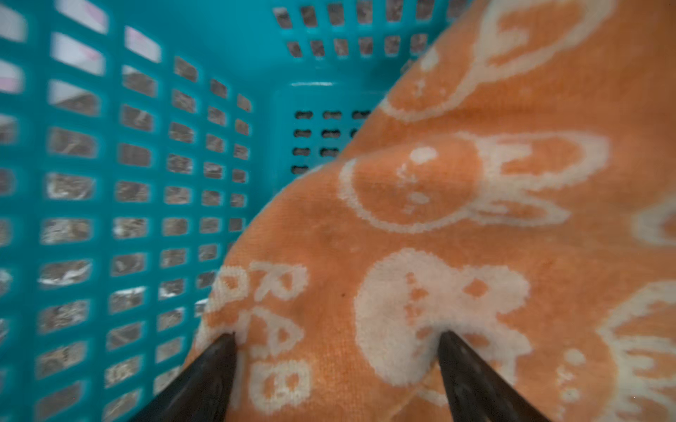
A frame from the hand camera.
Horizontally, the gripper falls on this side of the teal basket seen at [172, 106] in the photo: right
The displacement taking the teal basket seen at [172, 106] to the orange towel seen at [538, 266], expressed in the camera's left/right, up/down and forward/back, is 127 mm to the right, 52 mm down and 0 mm back.
